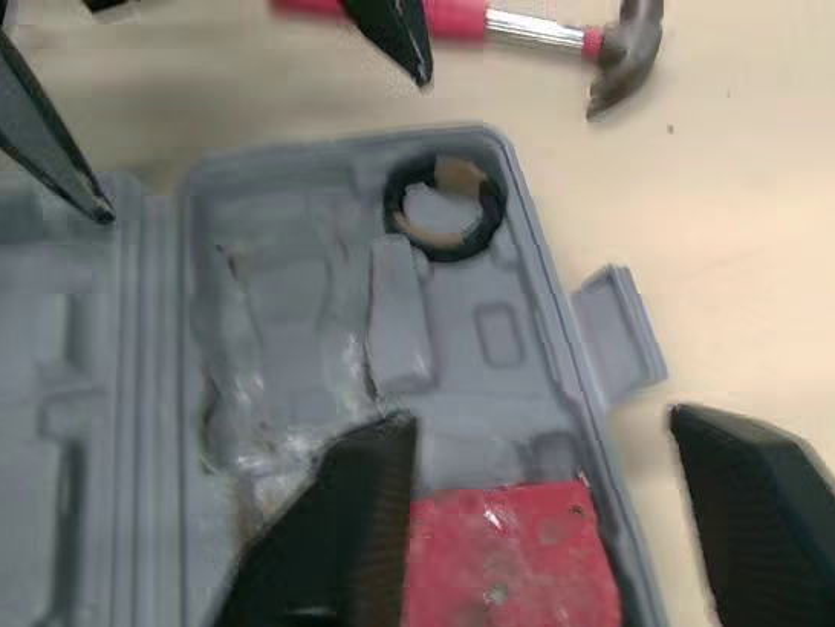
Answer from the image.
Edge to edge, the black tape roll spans 44 millimeters.
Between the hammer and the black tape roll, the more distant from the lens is the hammer.
